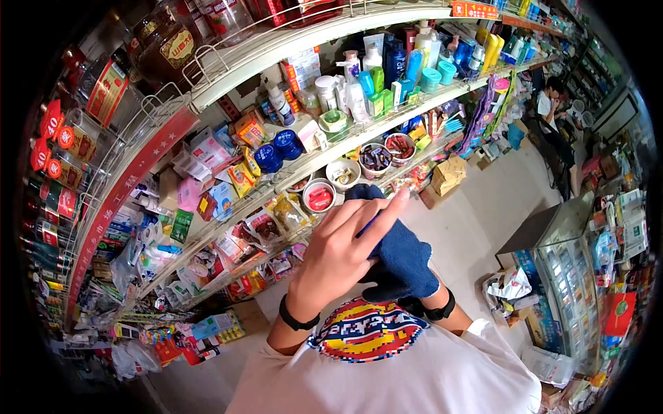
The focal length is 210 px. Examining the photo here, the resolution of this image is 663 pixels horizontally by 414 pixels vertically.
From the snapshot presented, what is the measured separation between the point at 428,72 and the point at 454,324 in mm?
777

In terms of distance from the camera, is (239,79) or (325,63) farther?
(325,63)

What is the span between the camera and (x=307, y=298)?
271mm

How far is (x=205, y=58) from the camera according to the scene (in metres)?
0.276

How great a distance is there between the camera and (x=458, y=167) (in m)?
1.306

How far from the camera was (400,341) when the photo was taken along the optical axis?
0.885 feet

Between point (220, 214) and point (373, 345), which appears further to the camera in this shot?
point (220, 214)

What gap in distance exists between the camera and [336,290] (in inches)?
10.40

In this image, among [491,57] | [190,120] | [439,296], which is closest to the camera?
[190,120]

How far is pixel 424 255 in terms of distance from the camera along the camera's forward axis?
278mm

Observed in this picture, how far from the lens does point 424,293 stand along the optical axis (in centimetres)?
27.1

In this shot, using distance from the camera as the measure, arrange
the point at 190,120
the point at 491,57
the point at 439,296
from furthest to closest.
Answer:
the point at 491,57 > the point at 439,296 > the point at 190,120

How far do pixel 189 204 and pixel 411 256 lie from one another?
2.244 ft

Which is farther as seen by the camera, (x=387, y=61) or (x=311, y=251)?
(x=387, y=61)

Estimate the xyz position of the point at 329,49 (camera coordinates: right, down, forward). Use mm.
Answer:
(-37, -558, 568)

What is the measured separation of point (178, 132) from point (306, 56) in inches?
17.34

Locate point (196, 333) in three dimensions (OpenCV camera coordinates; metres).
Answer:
(-0.937, 0.792, 0.976)

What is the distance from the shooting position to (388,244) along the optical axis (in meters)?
0.264

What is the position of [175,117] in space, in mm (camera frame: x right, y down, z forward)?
(-245, -141, 222)

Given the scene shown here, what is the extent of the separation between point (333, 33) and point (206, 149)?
1.686 feet

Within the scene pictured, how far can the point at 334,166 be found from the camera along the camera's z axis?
0.978 m

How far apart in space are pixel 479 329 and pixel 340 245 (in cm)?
36.6

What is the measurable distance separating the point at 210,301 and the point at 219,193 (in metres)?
1.131
